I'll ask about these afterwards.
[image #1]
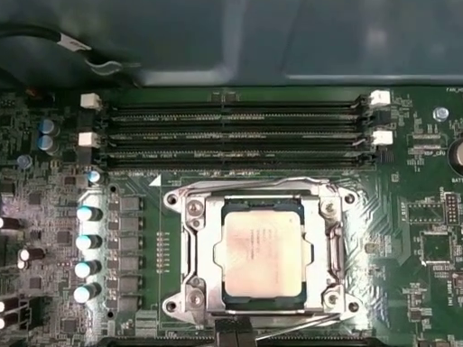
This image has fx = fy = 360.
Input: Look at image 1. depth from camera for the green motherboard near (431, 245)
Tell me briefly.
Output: Around 19.1 cm.
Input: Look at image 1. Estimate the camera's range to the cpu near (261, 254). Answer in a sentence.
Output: The depth is 17.9 cm.
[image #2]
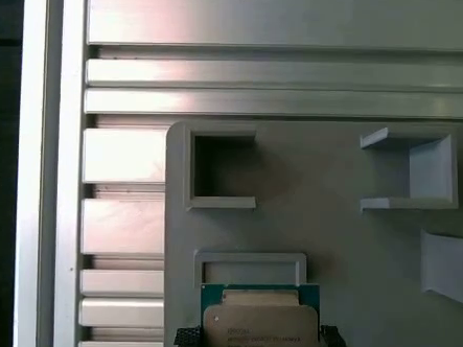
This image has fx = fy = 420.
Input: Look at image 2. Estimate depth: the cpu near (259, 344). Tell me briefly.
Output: Looks like 14.9 cm.
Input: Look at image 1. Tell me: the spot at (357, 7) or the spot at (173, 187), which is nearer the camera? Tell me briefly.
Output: The spot at (357, 7), I think.
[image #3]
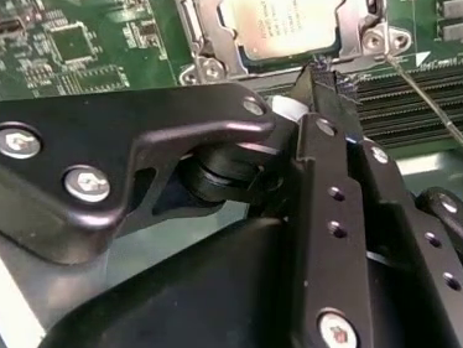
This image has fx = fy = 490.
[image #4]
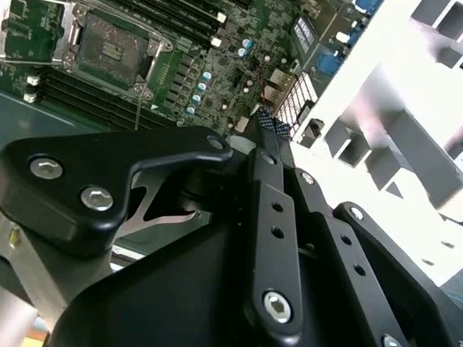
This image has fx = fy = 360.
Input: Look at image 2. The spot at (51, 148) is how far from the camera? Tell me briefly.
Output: About 23.7 cm from the camera.
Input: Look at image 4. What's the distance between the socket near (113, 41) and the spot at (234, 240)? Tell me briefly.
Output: Roughly 30.3 cm in a straight line.
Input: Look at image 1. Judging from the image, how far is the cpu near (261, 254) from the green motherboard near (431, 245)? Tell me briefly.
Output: roughly 9.1 cm
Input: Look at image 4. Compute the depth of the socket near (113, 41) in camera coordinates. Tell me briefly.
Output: 32.9 cm.
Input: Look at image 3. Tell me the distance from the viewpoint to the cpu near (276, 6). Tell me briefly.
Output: 18.8 cm, roughly.
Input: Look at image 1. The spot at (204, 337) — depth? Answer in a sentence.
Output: The depth is 17.7 cm.
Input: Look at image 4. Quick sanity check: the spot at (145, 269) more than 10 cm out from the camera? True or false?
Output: false
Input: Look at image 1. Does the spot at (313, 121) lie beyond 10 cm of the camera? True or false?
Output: true
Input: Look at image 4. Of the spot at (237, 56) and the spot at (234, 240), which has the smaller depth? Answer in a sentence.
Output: The spot at (234, 240) is nearer.
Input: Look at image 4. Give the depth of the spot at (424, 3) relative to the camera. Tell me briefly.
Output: About 30.8 cm.
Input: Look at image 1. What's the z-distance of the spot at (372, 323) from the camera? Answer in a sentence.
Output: The depth is 18.3 cm.
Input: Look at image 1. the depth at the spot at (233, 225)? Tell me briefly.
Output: Estimated at 18.1 cm.
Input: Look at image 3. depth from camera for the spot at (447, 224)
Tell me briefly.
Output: Looks like 10.5 cm.
